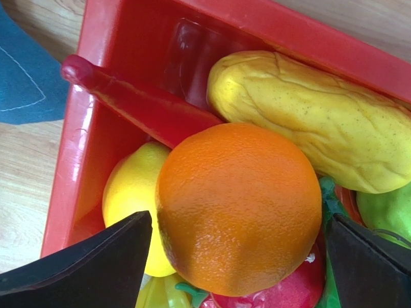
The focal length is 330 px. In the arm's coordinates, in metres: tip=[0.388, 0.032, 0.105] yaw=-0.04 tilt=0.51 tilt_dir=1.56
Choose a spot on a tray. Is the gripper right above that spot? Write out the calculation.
Tray: at (99, 46)
Going straight down, the gripper lands at: (236, 219)
Gap right in the picture ≈ -0.054 m
Gap up in the picture ≈ 0.074 m
Picture right, in the arm's axes = (cos(yaw), sin(yaw)) = (cos(-0.04), sin(-0.04)) = (0.999, -0.040)
Picture up, in the arm's axes = (-sin(yaw), cos(yaw)) = (0.040, 0.999)
Move = gap right × picture right + gap up × picture up = -0.054 × (0.999, -0.040) + 0.074 × (0.040, 0.999) = (-0.051, 0.076) m
Target = tip + move = (0.388, 0.032) + (-0.051, 0.076) = (0.337, 0.108) m
Length of the move = √((-0.051)² + 0.076²) = 0.092 m
Lined up (within 0.02 m)? 0.092 ≥ 0.02, so no
